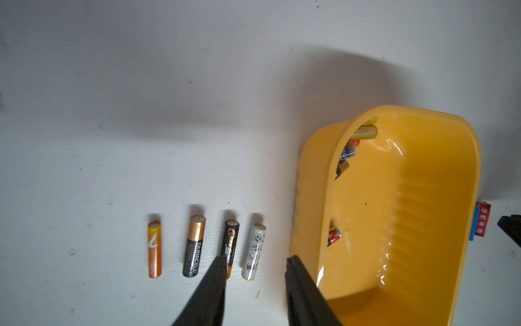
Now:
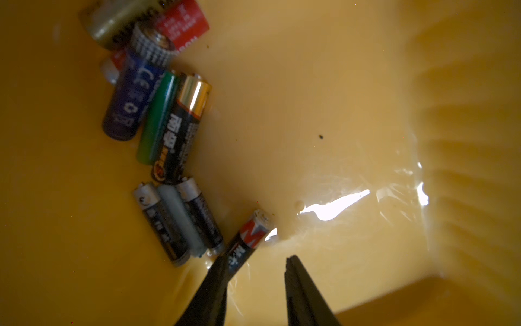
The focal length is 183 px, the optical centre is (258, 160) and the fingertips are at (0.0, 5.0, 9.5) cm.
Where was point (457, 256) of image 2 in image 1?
[391, 277]
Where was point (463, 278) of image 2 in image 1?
[390, 288]
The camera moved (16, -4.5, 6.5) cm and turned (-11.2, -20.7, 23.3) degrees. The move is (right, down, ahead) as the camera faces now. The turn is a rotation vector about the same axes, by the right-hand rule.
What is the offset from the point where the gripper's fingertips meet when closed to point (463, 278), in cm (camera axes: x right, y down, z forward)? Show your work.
In image 1: (390, 288)
Lens distortion: small
Corrected for the turn = (390, 288) rotated by (11.2, 20.7, -23.3) degrees = (565, 191)
Parallax in x = 565 - 463 = 102 px
Pixels from centre = 565 - 258 = 307 px
Depth = (focal length · move right - pixels from centre · move ahead) / parallax = (183 · 16 - 307 · 6.5) / 102 = (2928 - 1995.5) / 102 = 932.5 / 102 = 9.1 cm
Right of the camera ≈ 10.3 cm
Down from the camera ≈ 5.5 cm
From the fingertips = (right, down, depth) - fingertips = (10.3, 5.5, 9.1) - (0.0, 5.0, 9.5) = (10.3, 0.5, -0.4) cm
Between the fingers? no
